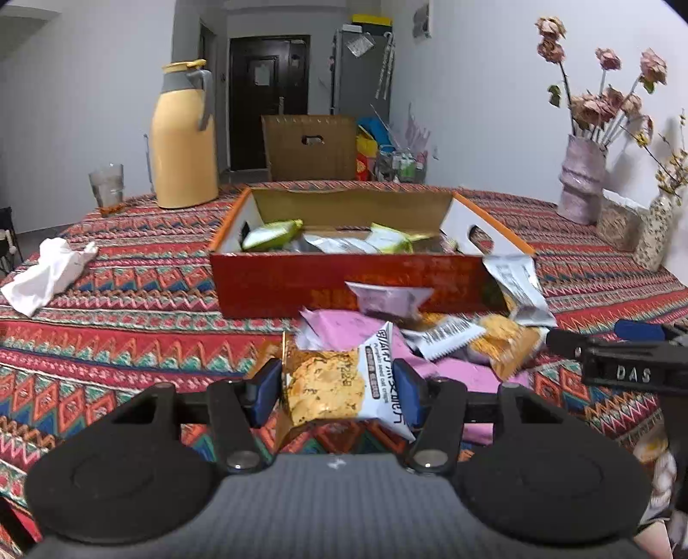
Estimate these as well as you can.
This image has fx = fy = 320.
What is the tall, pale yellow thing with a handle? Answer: A thermos jug
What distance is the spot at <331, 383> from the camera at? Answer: The spot at <331, 383> has a depth from the camera of 130 millimetres.
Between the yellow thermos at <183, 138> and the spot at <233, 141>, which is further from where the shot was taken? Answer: Depth comparison of the spot at <233, 141> and the yellow thermos at <183, 138>: the farther is the spot at <233, 141>.
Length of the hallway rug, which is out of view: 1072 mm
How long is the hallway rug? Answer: The hallway rug is 1072 mm long.
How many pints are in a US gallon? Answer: There are 8 pints in a US gallon.
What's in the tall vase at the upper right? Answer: Dried-looking pink flowers
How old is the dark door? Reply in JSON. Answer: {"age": null, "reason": "can't tell from the photo"}
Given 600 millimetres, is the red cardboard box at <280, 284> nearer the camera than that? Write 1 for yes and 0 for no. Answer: 1
